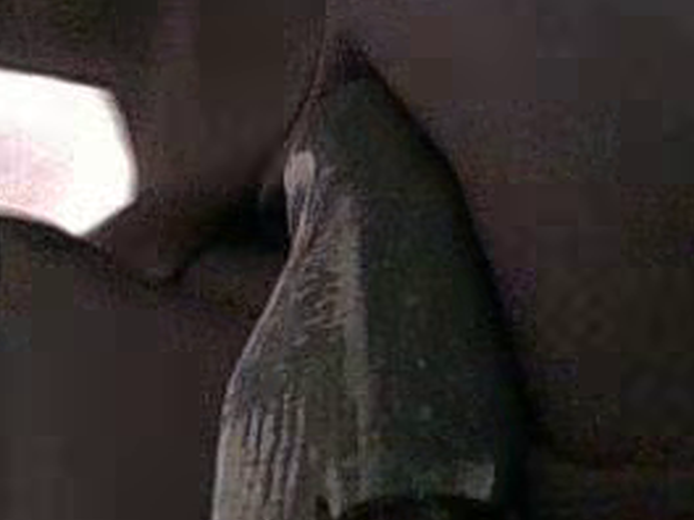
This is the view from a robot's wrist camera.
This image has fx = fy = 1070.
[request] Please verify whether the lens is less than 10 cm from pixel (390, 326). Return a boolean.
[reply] true
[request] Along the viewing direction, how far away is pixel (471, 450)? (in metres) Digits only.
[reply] 0.057
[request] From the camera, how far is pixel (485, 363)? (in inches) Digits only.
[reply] 2.4
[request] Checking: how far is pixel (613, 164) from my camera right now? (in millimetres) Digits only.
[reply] 67
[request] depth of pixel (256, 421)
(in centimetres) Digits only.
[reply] 6.5
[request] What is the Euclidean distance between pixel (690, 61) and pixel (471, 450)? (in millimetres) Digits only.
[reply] 29
